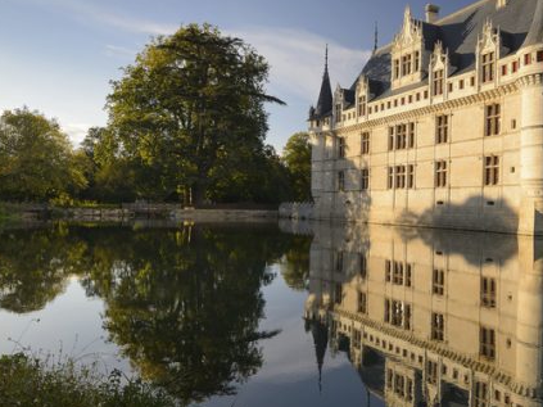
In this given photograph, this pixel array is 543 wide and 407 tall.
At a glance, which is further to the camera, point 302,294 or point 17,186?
point 17,186

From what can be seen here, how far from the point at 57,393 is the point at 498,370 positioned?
4795mm

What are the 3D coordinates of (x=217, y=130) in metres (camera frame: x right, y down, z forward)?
(-4.32, -6.13, 46.67)

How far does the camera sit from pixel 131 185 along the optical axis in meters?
61.1

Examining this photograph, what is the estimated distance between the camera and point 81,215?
53.8m

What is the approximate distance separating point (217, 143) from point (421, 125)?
1909 centimetres

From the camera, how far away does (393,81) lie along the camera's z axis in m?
38.5

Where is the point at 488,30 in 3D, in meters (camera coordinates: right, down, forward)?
(11.96, -9.59, 28.72)

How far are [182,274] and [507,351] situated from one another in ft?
30.1

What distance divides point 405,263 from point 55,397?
1298 centimetres

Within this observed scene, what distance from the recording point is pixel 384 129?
38.0 metres

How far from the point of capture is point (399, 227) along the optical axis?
110ft

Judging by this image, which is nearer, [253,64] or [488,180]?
[488,180]

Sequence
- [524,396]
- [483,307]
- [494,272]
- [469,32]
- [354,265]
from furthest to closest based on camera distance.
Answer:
[469,32]
[354,265]
[494,272]
[483,307]
[524,396]

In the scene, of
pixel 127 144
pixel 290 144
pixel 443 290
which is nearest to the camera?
pixel 443 290

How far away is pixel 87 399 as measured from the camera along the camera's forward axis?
4.56 metres

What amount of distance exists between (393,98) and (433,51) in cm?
408

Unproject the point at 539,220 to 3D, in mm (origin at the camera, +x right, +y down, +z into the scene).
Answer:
(13039, 804, 24925)

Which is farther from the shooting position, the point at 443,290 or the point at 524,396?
the point at 443,290

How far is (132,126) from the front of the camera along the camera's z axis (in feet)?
149

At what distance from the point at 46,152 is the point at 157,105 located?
13247 millimetres

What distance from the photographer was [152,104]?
47.7 metres

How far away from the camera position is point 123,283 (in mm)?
13238
